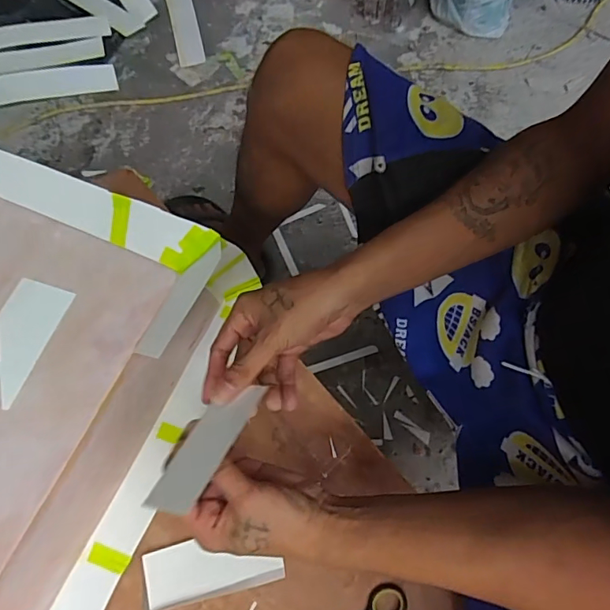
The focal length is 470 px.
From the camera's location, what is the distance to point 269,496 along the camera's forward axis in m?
0.369

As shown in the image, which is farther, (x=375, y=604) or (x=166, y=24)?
(x=166, y=24)

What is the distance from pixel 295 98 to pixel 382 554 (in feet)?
1.199

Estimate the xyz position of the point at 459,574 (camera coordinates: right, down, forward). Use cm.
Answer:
(10.9, 18.7, 32.9)

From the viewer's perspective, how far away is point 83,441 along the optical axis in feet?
1.388

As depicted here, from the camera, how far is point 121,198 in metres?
0.473

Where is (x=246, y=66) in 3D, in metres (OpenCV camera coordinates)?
(-0.139, -0.575, 1.110)

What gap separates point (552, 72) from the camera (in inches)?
40.74

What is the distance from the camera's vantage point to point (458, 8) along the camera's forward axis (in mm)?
1042

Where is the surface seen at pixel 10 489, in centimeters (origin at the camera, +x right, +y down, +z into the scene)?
(-23.6, 14.8, 40.3)

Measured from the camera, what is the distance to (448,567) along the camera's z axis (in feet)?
1.092

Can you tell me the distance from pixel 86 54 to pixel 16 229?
81.4 centimetres

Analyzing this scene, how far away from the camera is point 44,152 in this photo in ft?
3.404

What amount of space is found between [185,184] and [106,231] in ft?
1.756

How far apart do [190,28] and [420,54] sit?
1.858 ft

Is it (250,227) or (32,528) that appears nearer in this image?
(32,528)

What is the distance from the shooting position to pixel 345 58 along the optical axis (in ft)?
1.306

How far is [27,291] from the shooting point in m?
0.471

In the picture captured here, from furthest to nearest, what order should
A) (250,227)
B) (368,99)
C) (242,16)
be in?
(242,16) → (250,227) → (368,99)

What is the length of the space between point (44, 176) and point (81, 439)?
26.5 centimetres

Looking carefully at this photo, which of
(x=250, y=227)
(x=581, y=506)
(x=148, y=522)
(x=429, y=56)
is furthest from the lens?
(x=429, y=56)

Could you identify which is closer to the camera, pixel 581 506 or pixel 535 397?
pixel 581 506

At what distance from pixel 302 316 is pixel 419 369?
18.6cm
